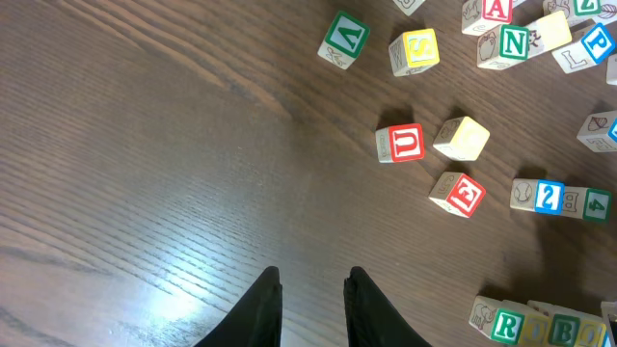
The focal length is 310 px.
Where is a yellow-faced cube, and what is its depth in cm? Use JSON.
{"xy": [461, 139], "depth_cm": 27.2}
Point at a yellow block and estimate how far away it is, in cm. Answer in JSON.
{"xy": [420, 39], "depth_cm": 26.3}
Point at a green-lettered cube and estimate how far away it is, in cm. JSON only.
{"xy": [343, 42], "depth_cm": 25.3}
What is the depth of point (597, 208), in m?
0.297
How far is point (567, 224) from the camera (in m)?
0.328
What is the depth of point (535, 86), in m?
0.317
